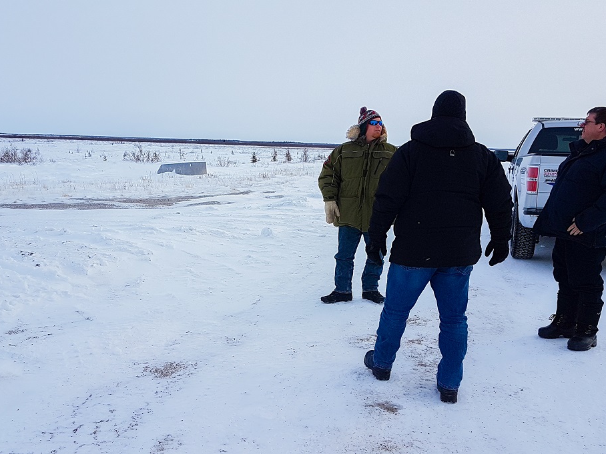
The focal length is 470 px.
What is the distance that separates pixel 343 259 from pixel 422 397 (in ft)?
6.45

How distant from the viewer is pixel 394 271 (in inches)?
122

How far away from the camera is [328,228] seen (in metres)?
9.03

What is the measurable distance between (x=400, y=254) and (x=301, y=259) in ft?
12.8

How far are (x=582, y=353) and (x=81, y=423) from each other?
3.78 metres

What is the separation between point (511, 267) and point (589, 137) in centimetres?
309

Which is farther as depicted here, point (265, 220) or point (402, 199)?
point (265, 220)

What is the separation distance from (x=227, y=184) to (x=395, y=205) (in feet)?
50.8

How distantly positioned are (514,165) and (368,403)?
6.56 m

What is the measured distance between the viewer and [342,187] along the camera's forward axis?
4.79 meters

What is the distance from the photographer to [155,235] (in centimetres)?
750

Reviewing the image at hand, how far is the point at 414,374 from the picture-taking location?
3491 millimetres

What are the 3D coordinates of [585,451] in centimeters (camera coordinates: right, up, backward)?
(153, -122, -263)

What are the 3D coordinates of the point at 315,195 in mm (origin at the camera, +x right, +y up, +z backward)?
(347, 925, -13605)

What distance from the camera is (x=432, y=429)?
9.18ft

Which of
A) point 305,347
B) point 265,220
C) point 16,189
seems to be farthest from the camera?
point 16,189

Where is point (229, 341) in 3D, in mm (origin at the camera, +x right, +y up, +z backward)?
(-632, -990, -4032)

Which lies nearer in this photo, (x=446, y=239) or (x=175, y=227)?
(x=446, y=239)

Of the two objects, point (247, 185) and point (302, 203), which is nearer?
point (302, 203)

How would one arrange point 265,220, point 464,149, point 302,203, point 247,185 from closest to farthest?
1. point 464,149
2. point 265,220
3. point 302,203
4. point 247,185

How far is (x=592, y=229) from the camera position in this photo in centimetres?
379

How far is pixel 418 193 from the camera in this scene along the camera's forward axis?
294cm

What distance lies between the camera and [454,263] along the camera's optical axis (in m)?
2.95
